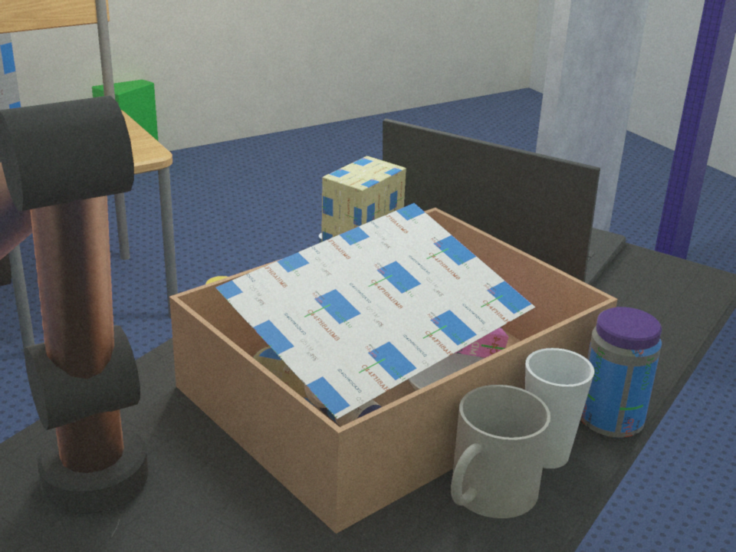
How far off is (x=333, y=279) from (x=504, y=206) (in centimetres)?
33.5

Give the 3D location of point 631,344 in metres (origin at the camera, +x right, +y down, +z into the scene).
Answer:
(0.272, 0.071, 1.000)

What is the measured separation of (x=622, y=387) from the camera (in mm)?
1023

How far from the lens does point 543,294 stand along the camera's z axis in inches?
46.10

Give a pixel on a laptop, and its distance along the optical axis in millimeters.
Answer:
(507, 195), 1303 millimeters

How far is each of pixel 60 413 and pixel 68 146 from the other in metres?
0.270

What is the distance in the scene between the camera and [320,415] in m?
0.882

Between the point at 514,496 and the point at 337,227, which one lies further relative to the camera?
the point at 337,227

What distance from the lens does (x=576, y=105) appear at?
229.7 cm

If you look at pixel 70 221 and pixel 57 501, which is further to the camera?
pixel 57 501

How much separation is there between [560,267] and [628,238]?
188.8cm

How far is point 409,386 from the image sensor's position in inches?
44.43

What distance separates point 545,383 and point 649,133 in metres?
3.174

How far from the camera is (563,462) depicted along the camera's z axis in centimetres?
101.6

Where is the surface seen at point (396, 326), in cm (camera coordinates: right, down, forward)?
(3.1, 5.4, 104.9)

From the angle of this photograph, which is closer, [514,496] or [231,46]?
[514,496]

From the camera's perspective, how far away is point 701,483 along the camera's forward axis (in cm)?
207.2

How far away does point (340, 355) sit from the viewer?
1.004m
